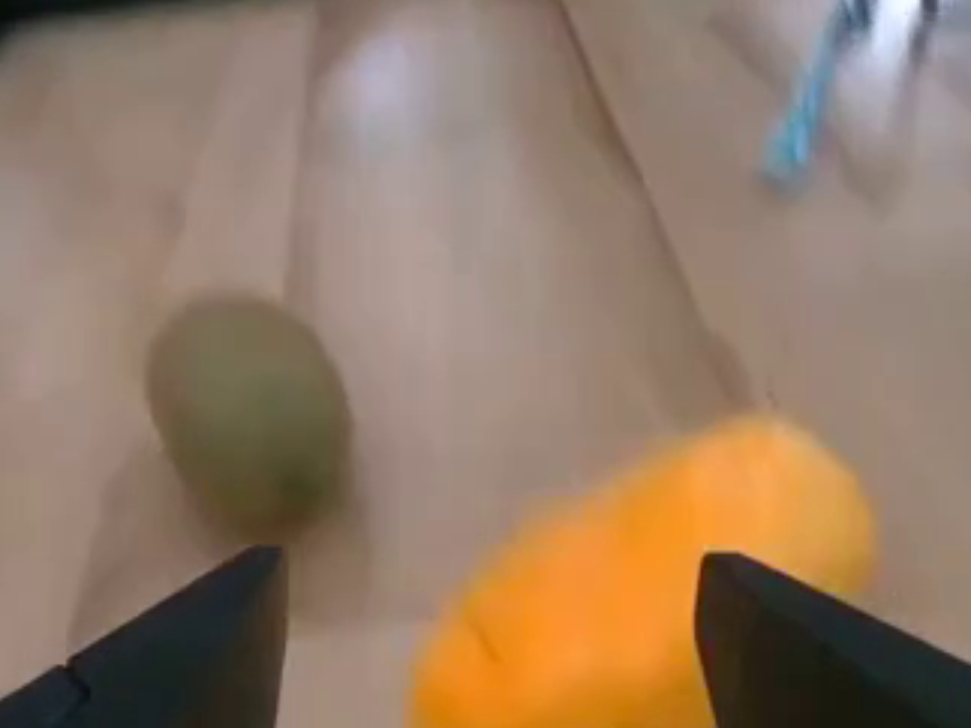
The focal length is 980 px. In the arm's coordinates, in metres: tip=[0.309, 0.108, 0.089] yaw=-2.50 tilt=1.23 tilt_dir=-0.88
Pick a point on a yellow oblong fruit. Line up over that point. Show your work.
Yellow oblong fruit: at (557, 711)
Where the gripper would land: below the image
Offset right in the image ≈ 0.003 m
Offset up in the image ≈ 0.021 m
Image right, in the arm's axes = (cos(yaw), sin(yaw)) = (cos(-2.50), sin(-2.50)) = (-0.801, -0.598)
Image up, in the arm's axes = (-sin(yaw), cos(yaw)) = (0.598, -0.801)
Move = offset right × image right + offset up × image up = 0.003 × (-0.801, -0.598) + 0.021 × (0.598, -0.801) = (0.010, -0.019) m
Target = tip + move = (0.309, 0.108) + (0.010, -0.019) = (0.319, 0.089) m
Length of the move = √(0.010² + (-0.019)²) = 0.021 m
Lined up to begin with (within 0.02 m)? 0.021 ≥ 0.02, so no
